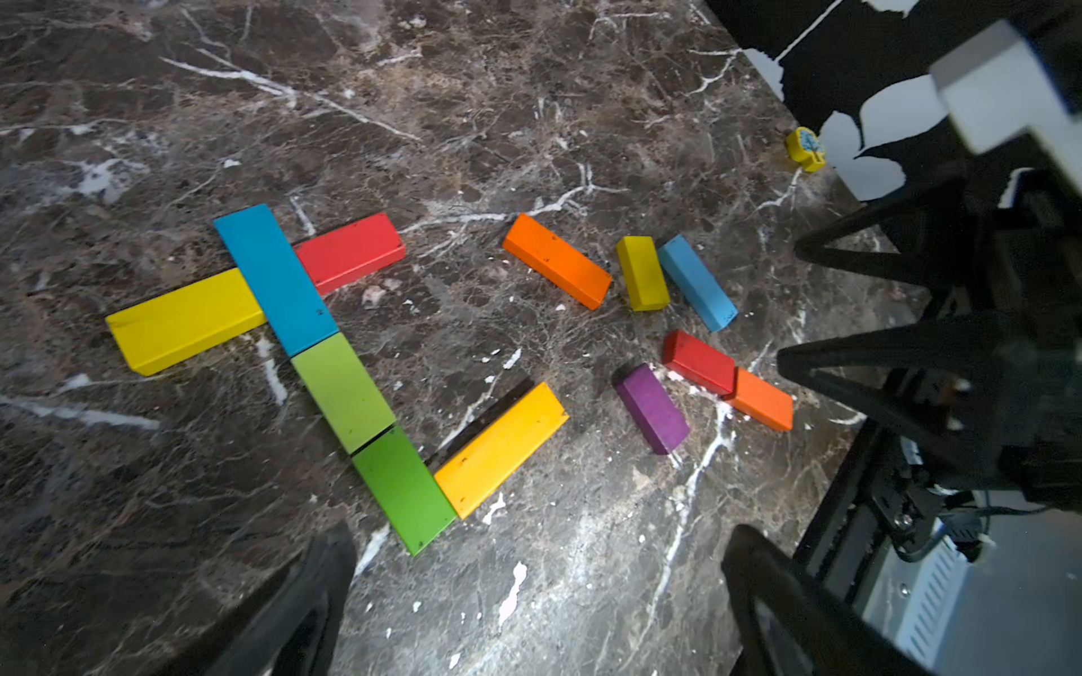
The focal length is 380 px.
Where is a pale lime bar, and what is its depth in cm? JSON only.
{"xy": [342, 392], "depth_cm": 21.5}
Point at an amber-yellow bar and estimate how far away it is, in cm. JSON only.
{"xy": [500, 448], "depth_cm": 23.5}
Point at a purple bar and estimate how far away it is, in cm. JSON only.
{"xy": [651, 407], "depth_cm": 28.3}
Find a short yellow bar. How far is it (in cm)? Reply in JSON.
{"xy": [643, 274], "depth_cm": 32.2}
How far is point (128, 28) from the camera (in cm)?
25.2
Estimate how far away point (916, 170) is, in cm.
53.2
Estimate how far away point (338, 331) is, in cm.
22.5
